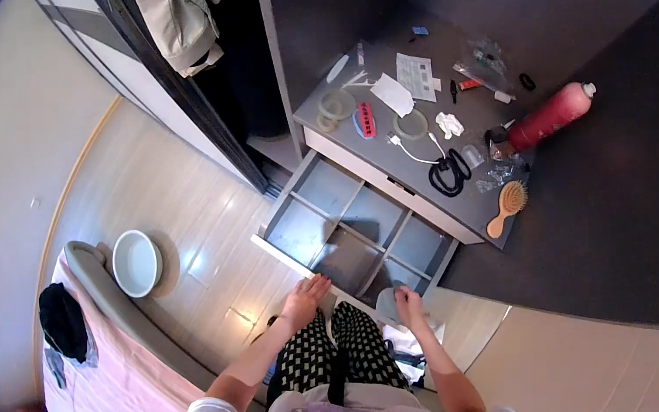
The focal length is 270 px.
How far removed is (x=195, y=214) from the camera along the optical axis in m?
1.421

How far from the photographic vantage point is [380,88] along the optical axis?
0.495m

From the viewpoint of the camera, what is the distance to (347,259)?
707mm

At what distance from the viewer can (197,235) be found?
1398 millimetres

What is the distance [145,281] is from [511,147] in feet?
5.782

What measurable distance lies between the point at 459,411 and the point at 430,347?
0.497ft

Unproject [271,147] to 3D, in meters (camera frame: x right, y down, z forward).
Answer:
(-0.222, -0.220, 0.985)

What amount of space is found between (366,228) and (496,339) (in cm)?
110.7

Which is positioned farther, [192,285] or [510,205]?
[192,285]

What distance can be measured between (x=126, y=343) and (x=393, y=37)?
1.659 meters

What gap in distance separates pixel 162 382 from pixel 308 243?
1.107 meters

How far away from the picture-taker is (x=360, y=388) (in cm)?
45.5

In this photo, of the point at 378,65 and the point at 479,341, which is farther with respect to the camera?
the point at 479,341

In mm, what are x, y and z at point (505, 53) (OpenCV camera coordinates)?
(449, -409, 510)

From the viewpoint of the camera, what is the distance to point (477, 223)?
455 millimetres

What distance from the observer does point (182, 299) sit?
1.359 m

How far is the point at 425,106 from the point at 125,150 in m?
1.856

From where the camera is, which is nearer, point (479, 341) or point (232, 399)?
point (232, 399)

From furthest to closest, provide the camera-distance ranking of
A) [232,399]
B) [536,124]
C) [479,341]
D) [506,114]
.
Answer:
[479,341], [506,114], [536,124], [232,399]

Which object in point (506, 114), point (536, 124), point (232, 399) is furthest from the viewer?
point (506, 114)

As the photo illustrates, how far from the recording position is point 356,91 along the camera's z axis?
1.601 ft

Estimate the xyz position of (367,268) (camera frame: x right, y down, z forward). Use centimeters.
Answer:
(10.2, 16.9, 70.9)

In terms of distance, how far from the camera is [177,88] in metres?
0.509
